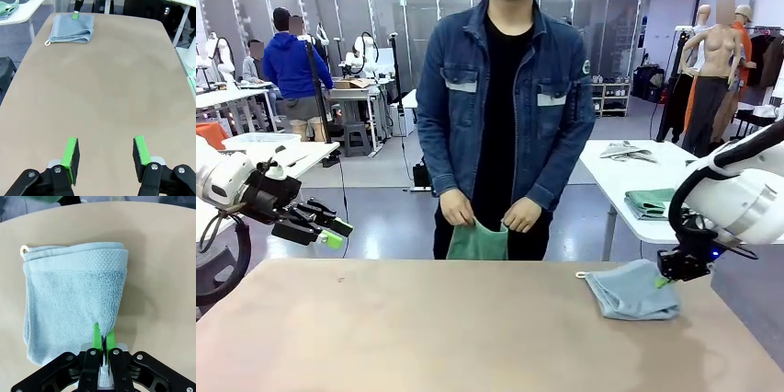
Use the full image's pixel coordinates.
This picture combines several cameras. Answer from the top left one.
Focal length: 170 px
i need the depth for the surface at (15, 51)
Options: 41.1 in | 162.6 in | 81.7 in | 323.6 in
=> 81.7 in
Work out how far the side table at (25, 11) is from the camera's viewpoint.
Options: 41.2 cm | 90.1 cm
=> 90.1 cm
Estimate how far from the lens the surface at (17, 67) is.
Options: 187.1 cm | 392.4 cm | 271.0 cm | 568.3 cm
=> 187.1 cm
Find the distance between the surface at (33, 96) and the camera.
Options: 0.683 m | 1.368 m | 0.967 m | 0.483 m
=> 0.483 m
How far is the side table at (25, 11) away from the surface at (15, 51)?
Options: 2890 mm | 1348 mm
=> 1348 mm
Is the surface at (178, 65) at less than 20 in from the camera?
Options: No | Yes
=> No
